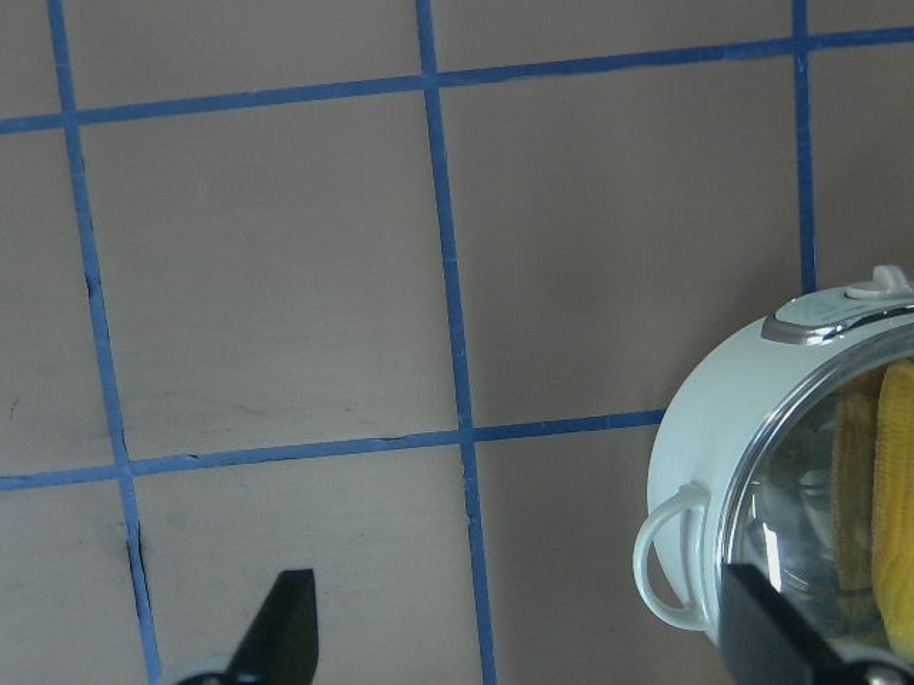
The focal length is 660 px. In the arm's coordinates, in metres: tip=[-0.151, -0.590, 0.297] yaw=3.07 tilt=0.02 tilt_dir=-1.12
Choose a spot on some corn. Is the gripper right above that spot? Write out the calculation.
Corn: at (893, 478)
Spot straight below the gripper: (483, 390)
Error right in the picture ≈ 0.235 m
Error up in the picture ≈ -0.043 m
Picture right, in the arm's axes = (cos(yaw), sin(yaw)) = (cos(3.07), sin(3.07)) = (-0.997, 0.072)
Picture up, in the arm's axes = (-sin(yaw), cos(yaw)) = (-0.072, -0.997)
Move = error right × picture right + error up × picture up = 0.235 × (-0.997, 0.072) + (-0.043) × (-0.072, -0.997) = (-0.231, 0.060) m
Goal = tip + move = (-0.151, -0.590) + (-0.231, 0.060) = (-0.382, -0.530) m
Length of the move = √((-0.231)² + 0.060²) = 0.239 m
Lined up (within 0.02 m)? 0.239 ≥ 0.02, so no
